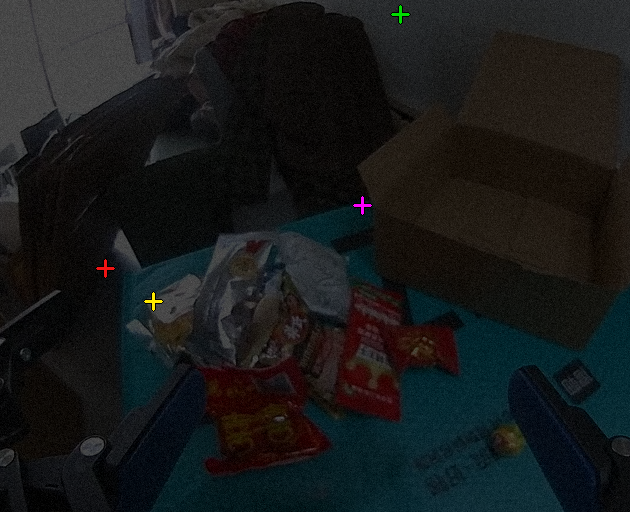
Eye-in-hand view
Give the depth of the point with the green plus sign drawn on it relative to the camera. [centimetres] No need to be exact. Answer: 88
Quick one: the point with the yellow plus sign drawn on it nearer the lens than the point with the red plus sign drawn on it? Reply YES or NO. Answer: YES
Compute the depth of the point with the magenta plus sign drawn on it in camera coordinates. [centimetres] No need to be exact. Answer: 47
